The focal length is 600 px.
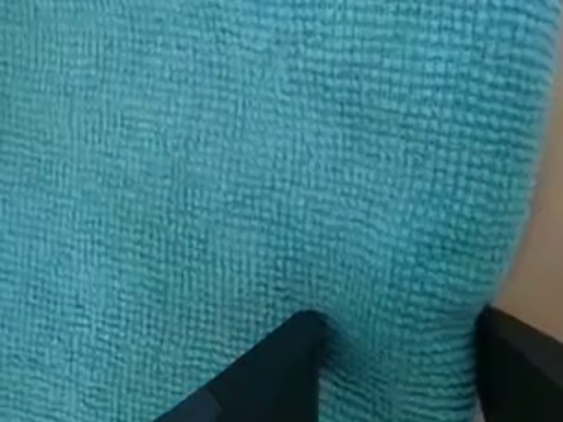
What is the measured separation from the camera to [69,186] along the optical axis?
12.4cm

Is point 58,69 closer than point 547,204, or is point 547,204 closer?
point 547,204

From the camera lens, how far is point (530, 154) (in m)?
0.09

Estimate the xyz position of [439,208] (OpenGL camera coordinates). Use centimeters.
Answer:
(2.6, 0.0, -9.6)

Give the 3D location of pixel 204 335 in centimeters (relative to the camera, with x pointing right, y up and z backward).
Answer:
(-1.4, -2.4, -11.5)

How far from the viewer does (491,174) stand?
0.09 m

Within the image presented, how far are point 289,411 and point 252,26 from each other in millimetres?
67

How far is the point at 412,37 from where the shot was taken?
9.7 cm

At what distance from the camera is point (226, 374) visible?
7.8 cm

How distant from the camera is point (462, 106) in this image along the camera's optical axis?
0.09 metres

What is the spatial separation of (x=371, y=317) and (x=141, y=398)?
0.05 meters

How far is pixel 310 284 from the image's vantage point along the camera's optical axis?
0.351 feet

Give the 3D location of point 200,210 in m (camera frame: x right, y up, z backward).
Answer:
(-0.015, 0.000, -0.114)

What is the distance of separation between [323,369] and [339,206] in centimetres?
3.0

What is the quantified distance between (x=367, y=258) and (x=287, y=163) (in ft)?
0.07

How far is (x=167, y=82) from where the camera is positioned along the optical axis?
0.376 feet

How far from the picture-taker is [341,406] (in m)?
0.11

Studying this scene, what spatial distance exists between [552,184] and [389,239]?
1.10 inches

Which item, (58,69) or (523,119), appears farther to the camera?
(58,69)

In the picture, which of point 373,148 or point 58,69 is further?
point 58,69
